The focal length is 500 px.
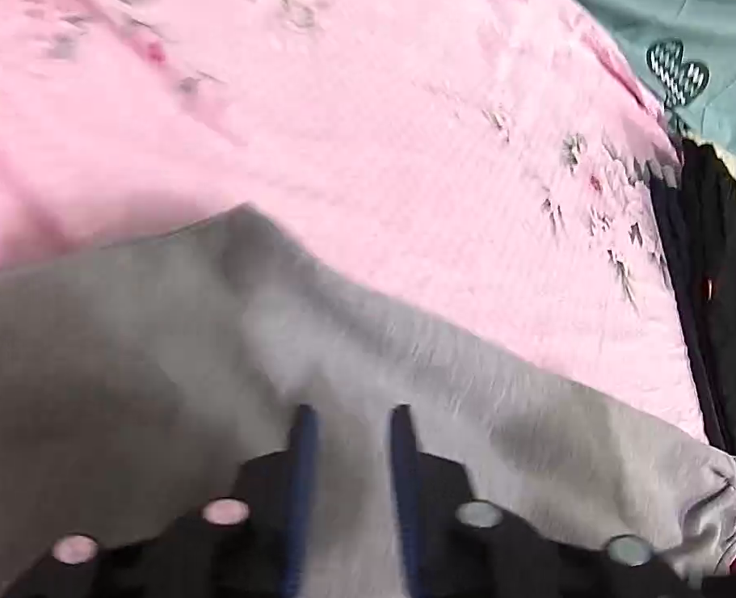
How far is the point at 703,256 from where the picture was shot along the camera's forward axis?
0.464m

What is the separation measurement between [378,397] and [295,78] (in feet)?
0.569

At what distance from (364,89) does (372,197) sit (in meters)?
0.076

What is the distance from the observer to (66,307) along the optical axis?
0.131 metres

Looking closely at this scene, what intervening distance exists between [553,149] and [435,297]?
0.742 feet

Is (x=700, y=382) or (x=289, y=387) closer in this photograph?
(x=289, y=387)

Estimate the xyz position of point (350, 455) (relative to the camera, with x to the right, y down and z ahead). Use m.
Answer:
(-0.006, 0.058, 0.178)

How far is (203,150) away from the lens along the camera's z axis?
20.5cm

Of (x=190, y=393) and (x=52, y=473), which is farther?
(x=190, y=393)

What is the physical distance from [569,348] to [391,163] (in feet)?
0.555

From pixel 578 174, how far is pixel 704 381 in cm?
26.7

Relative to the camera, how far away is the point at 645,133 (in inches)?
22.11

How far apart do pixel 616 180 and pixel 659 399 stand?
22.7 cm

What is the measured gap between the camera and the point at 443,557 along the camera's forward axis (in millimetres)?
74

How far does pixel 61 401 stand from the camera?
12.3 cm

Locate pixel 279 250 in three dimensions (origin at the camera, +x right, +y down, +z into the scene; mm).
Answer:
(-32, -17, 178)

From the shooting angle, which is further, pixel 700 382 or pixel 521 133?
pixel 700 382

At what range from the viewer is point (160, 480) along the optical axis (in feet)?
0.438

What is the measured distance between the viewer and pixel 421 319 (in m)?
0.208

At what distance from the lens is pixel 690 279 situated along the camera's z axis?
18.63 inches

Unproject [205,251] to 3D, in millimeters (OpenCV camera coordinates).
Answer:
(-57, -17, 168)

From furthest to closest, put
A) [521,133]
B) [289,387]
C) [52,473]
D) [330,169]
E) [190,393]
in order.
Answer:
[521,133] > [330,169] > [289,387] > [190,393] > [52,473]

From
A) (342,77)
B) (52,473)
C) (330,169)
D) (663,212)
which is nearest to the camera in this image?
(52,473)
